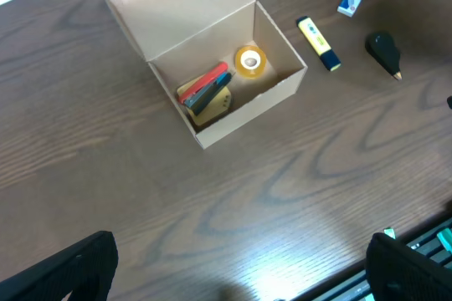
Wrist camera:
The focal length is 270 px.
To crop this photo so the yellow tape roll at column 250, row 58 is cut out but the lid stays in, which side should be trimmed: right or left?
right
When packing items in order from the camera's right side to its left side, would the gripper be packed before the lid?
yes
